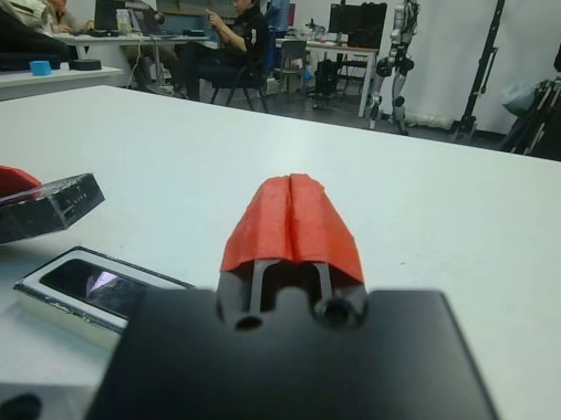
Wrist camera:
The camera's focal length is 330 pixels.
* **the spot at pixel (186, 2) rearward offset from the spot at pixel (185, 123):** 2895 millimetres
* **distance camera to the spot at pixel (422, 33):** 2810 millimetres
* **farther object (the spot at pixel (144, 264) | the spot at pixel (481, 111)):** the spot at pixel (481, 111)
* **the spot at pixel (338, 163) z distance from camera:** 523 millimetres
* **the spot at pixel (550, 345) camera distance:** 215 millimetres
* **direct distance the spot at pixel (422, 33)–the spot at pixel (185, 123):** 2876 millimetres
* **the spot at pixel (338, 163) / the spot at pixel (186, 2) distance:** 3899 millimetres
